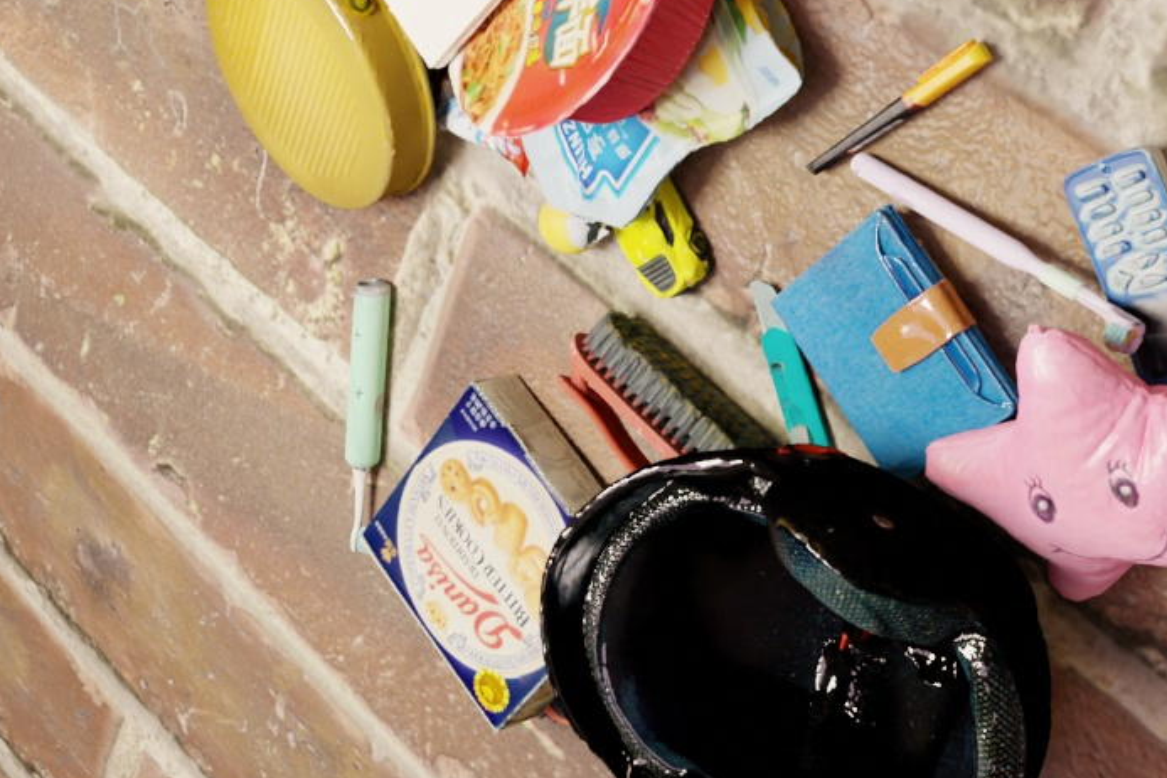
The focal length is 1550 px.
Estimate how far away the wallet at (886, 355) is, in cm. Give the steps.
Edges: (854, 228), (989, 427)
True size ~ 13.2 cm
Apparent size = sqrt((989 - 854)**2 + (427 - 228)**2) = 240 px
Depth = focal length * true size / apparent size = 1550 * 13.2 / 240 = 85.2 cm
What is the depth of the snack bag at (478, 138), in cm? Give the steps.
Edges: (438, 88), (529, 167)
True size ~ 7.8 cm
Apparent size = sqrt((529 - 438)**2 + (167 - 88)**2) = 121 px
Depth = focal length * true size / apparent size = 1550 * 7.8 / 121 = 99.9 cm
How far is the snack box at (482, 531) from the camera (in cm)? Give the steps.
Edges: (399, 481), (552, 698)
True size ~ 18.3 cm
Apparent size = sqrt((552 - 399)**2 + (698 - 481)**2) = 266 px
Depth = focal length * true size / apparent size = 1550 * 18.3 / 266 = 106.6 cm
